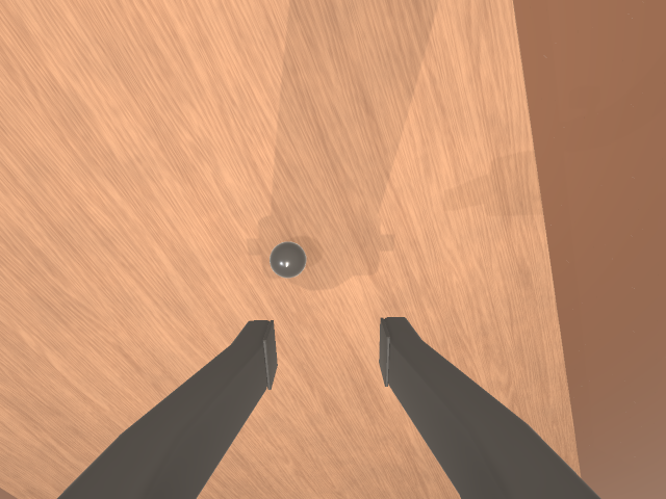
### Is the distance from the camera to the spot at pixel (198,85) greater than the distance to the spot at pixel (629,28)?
No

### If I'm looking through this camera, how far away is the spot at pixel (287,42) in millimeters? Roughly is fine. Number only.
265

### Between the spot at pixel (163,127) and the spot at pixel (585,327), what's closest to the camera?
spot at pixel (163,127)

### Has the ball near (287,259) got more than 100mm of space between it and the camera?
Yes

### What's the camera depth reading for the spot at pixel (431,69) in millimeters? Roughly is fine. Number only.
280

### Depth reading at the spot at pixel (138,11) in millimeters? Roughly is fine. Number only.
252

